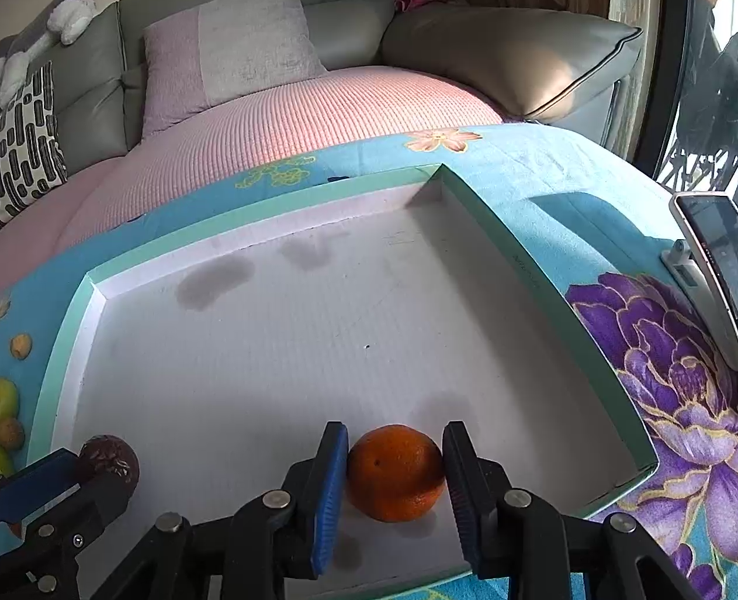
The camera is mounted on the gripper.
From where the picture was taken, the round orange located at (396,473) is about ten centimetres away.
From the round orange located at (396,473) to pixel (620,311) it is sixteen centimetres.
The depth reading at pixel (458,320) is eighteen centimetres.
